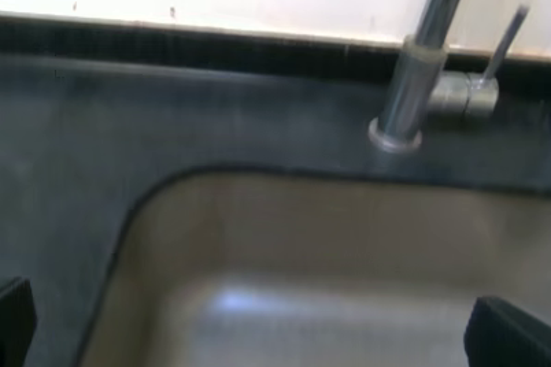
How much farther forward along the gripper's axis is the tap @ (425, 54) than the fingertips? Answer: Ignoring sideways offset, the tap @ (425, 54) is ahead of the fingertips along the approach axis by 28.0cm.
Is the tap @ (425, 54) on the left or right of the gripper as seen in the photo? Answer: In this image, the tap @ (425, 54) sits on the gripper's right.
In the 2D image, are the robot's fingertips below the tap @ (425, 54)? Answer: Yes.
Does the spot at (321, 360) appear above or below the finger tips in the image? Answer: The spot at (321, 360) appears below the finger tips in the image.
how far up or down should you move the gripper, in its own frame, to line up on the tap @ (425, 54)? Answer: The TCP, moving up or down in the end effector's frame to center on the tap @ (425, 54), needs to go 2.5cm down.
